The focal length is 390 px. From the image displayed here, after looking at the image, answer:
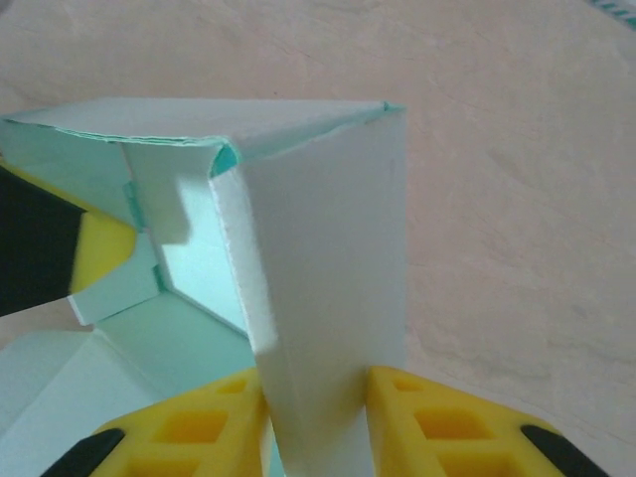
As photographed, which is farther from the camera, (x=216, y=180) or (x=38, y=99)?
(x=38, y=99)

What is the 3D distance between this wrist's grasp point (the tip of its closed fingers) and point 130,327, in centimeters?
14.6

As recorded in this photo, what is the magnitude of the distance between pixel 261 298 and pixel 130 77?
293 mm

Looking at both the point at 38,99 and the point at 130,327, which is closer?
the point at 130,327

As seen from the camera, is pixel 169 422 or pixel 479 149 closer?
pixel 169 422

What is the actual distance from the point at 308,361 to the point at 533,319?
0.829 ft

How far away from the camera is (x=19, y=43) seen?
0.292 meters

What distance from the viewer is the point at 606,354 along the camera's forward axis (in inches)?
10.70

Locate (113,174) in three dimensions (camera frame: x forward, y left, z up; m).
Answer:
(0.202, 0.104, 0.034)

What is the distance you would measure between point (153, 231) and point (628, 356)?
0.326 m

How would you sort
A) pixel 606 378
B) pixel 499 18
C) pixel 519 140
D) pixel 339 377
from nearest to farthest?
pixel 339 377, pixel 606 378, pixel 519 140, pixel 499 18

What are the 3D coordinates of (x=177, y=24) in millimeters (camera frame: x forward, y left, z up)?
(307, 108, 171)

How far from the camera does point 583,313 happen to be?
0.278m

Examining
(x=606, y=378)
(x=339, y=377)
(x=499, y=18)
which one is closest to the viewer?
(x=339, y=377)

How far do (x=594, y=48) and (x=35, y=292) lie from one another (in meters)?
0.438

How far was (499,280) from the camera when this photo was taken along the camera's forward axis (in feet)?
0.913

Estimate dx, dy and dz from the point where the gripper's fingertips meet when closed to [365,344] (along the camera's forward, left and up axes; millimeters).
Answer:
(0, -11, 10)

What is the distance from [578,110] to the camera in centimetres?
31.8

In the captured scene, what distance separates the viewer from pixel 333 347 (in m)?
0.083

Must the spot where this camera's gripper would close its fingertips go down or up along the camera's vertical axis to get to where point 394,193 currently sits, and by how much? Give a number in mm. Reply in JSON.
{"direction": "up", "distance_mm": 46}

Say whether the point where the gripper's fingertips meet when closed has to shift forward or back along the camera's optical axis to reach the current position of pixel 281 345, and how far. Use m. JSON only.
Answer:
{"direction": "back", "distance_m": 0.022}

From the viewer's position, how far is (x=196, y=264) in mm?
190

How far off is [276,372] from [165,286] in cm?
17.0

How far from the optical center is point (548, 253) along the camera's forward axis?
286 mm

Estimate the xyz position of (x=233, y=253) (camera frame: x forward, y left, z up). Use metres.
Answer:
(0.064, 0.013, -0.002)

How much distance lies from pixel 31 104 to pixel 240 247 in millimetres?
308

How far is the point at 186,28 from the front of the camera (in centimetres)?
30.7
